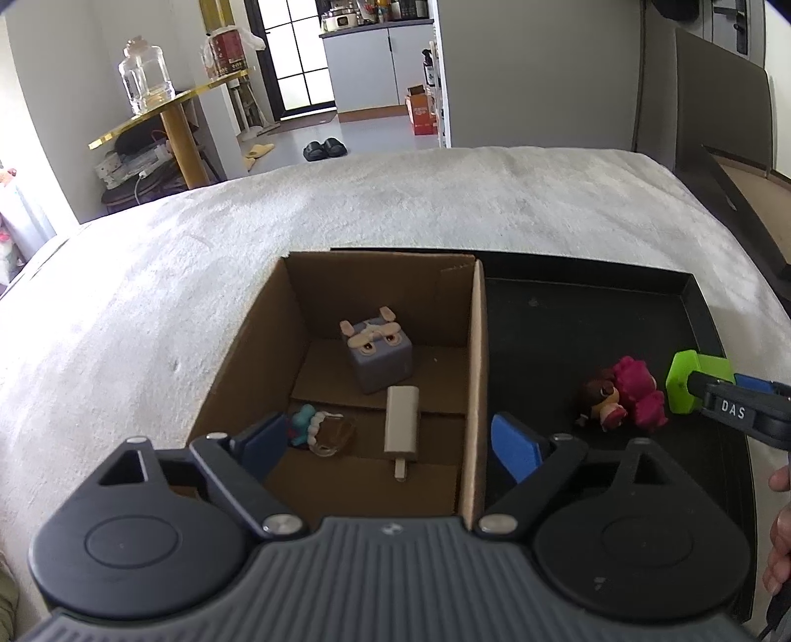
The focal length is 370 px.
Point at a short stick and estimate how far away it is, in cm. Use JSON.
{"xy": [402, 425], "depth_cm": 23.3}
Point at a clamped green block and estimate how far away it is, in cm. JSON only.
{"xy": [681, 380], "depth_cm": 23.2}
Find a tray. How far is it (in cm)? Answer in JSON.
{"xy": [593, 316], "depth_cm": 32.1}
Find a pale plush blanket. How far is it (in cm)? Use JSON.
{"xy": [445, 208], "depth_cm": 51.6}
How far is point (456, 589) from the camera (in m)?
0.044
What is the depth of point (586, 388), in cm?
24.7
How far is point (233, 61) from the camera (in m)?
0.803
